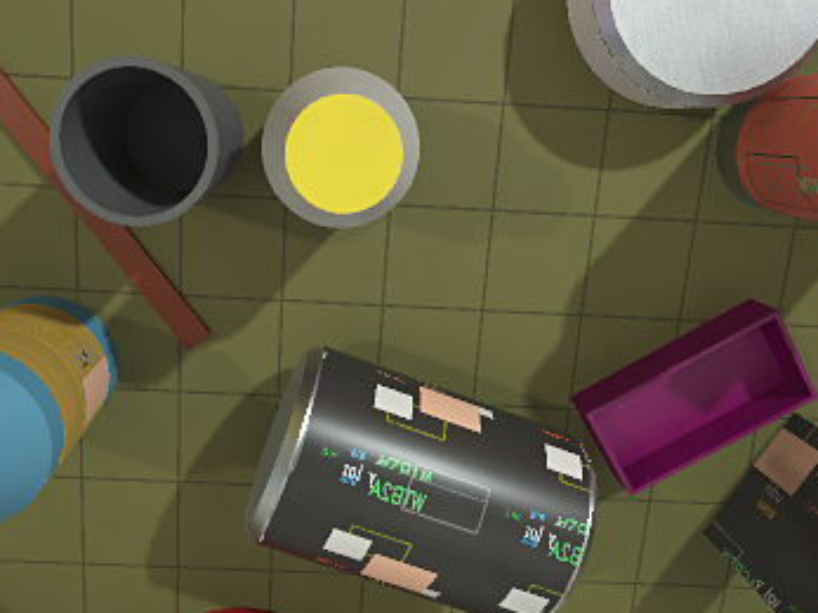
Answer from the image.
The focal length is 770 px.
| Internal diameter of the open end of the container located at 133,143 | 41 millimeters |
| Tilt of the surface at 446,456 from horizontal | 43° |
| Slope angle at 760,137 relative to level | 90° |
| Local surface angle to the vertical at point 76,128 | 0° |
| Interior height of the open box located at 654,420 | 17 millimeters |
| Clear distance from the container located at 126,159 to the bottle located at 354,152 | 12 millimeters |
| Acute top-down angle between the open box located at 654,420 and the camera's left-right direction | 29° |
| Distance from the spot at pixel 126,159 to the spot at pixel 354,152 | 118 millimeters |
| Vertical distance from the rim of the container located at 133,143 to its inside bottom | 74 millimeters |
